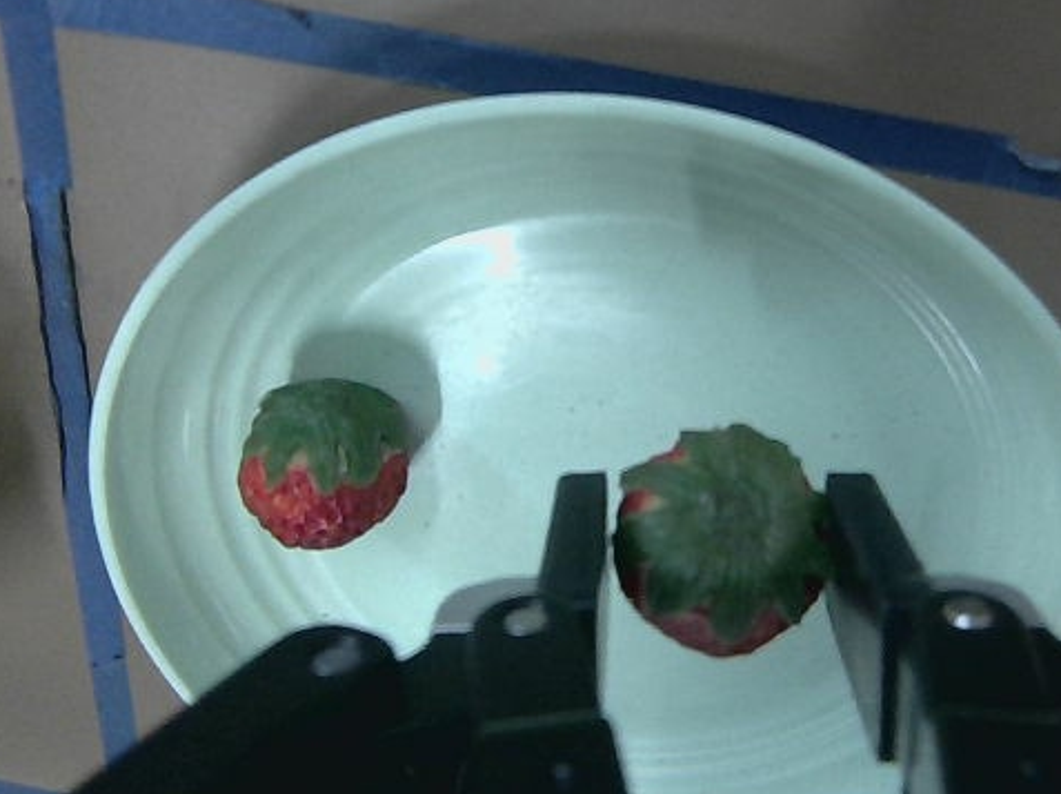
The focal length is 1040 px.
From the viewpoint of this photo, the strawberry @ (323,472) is 0.19 metres away.
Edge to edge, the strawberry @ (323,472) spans 0.03 metres.
